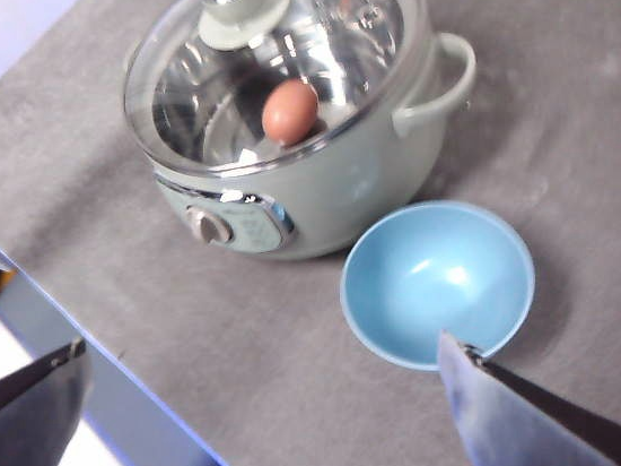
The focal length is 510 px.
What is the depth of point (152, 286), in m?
0.489
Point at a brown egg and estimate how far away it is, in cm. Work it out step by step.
Location: (291, 104)
Opposite edges: (276, 140), (304, 83)
Apparent size = √((304 − 276)² + (140 − 83)²) = 64 px
True size ≈ 5.3 cm
Depth = focal length × true size / apparent size = 510 × 5.3 / 64 = 42.2 cm
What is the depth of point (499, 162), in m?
0.427
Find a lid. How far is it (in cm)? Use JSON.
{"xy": [204, 72], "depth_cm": 46.9}
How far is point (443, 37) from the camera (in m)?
0.348
